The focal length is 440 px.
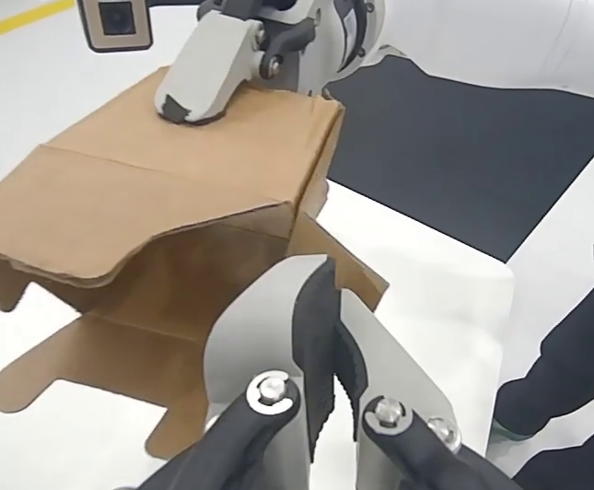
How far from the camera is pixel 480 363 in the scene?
496 millimetres

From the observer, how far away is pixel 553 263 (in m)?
1.72

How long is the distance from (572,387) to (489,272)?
42.0cm

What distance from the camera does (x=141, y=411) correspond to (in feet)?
1.31

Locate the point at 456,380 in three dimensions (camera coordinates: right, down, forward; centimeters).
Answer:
(18.1, 15.3, 47.5)

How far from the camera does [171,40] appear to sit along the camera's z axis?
2233 mm

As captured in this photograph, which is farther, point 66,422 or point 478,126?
point 478,126

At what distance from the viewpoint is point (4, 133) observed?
1.60m

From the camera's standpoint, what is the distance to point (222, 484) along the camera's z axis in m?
0.07

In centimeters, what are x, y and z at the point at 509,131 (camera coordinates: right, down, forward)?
(50.1, -26.9, 103.0)

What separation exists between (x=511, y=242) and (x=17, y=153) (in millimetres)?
1606

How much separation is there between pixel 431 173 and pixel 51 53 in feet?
5.59

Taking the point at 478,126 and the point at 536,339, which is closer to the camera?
the point at 478,126

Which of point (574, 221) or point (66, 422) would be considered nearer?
point (66, 422)

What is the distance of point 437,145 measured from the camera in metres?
1.13

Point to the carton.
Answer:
[171, 192]

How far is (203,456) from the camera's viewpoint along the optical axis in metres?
0.08

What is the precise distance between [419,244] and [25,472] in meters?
0.51
